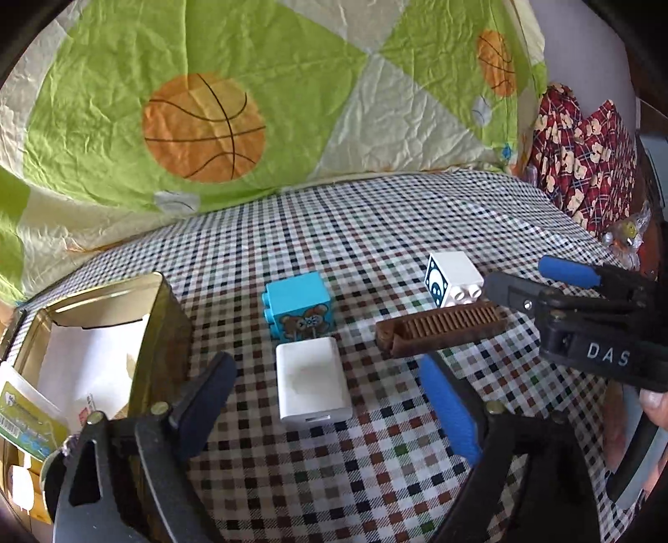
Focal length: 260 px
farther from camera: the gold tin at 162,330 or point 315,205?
point 315,205
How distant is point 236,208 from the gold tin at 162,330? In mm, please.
255
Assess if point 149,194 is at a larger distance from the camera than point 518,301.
Yes.
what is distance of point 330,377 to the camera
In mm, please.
128
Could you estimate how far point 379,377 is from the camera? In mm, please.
148
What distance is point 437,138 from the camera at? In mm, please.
357
